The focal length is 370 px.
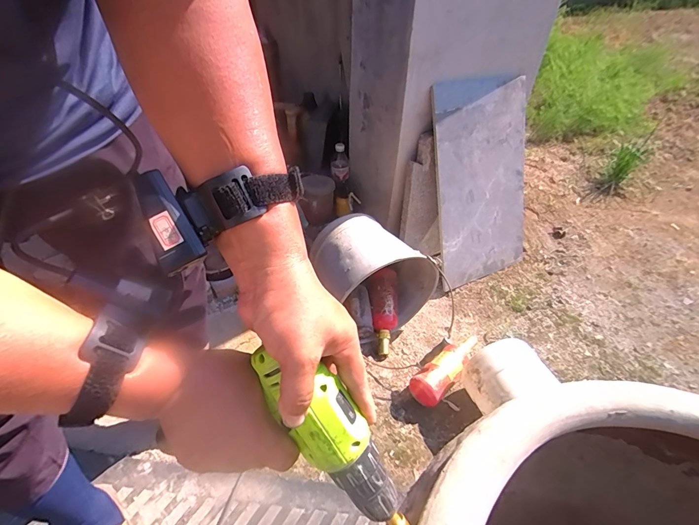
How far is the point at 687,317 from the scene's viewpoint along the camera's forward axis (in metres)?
1.036

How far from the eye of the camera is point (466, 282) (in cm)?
117.2

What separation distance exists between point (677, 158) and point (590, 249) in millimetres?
970

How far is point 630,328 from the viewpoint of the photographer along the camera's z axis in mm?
1024

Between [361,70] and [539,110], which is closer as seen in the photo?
[361,70]

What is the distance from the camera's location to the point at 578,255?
4.119 ft

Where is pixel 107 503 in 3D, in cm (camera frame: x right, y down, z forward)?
(-41.7, 41.4, 63.0)

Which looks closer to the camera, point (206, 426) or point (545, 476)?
point (206, 426)

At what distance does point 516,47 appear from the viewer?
102.1 centimetres

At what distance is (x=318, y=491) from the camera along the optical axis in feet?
2.378

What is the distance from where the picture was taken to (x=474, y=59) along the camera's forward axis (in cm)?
99.9

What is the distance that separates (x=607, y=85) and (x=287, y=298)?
2491mm

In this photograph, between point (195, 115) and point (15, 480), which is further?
point (15, 480)

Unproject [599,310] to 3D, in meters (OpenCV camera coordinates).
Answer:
(0.735, 0.141, 1.076)

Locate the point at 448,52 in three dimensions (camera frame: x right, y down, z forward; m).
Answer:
(0.253, -0.537, 0.935)

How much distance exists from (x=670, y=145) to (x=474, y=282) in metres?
1.494

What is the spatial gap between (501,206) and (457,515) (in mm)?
1009

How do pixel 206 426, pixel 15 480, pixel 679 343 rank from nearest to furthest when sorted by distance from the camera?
pixel 206 426 → pixel 15 480 → pixel 679 343

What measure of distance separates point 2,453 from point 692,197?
2097 mm

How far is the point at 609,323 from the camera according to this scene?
3.396 feet

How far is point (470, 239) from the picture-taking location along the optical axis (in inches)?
44.53

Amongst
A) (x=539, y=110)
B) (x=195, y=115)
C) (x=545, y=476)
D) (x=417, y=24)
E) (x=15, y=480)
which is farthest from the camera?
(x=539, y=110)

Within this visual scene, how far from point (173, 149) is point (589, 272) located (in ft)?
4.276
